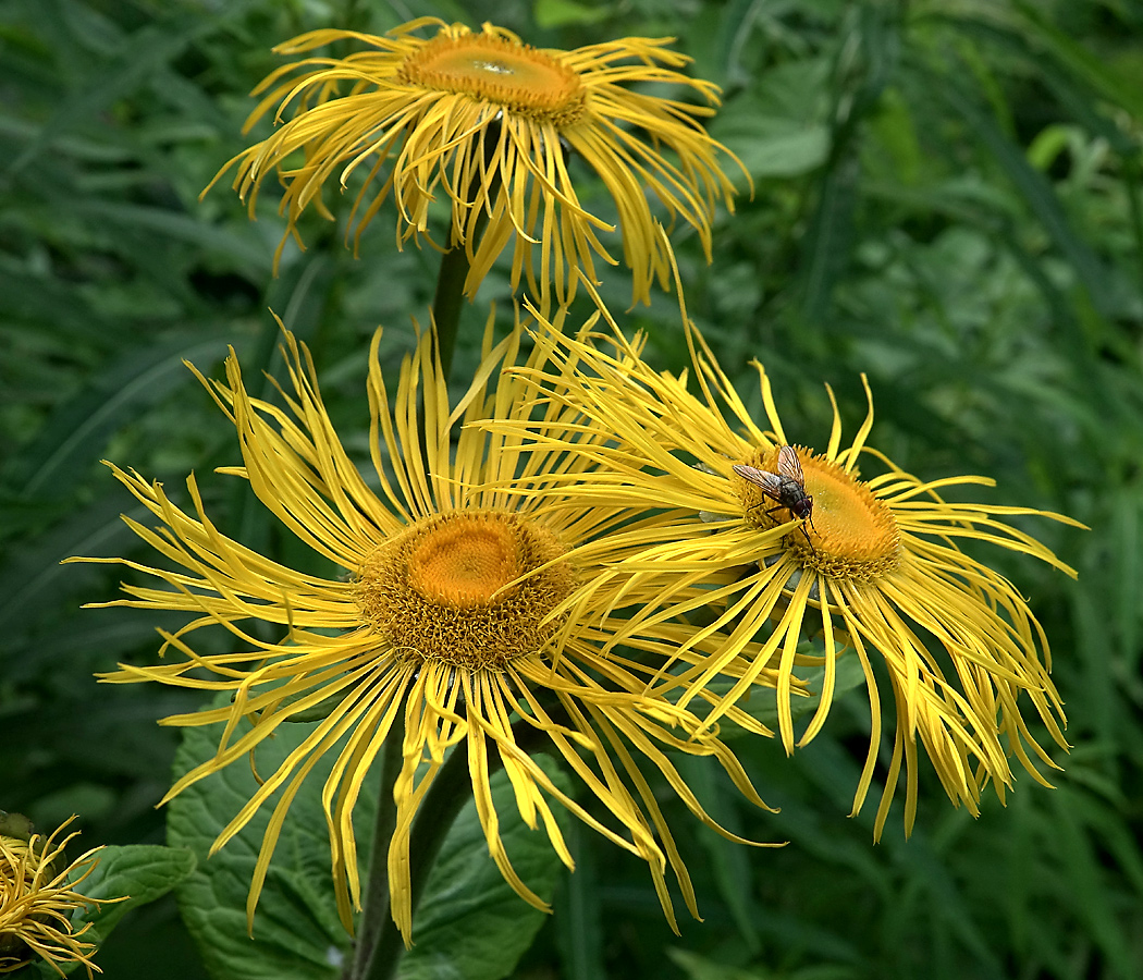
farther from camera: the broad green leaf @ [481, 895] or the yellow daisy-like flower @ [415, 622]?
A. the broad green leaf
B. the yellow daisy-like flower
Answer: A.
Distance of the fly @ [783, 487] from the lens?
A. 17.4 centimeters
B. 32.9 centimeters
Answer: A.
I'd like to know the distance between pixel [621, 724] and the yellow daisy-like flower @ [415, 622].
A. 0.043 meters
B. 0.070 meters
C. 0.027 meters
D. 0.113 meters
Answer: C.
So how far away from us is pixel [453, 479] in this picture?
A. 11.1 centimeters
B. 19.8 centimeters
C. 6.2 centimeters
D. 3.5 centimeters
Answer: B.
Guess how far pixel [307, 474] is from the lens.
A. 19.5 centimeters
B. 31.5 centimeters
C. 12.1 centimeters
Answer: A.
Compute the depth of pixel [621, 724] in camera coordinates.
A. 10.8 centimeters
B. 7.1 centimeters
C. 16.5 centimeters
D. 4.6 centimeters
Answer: C.
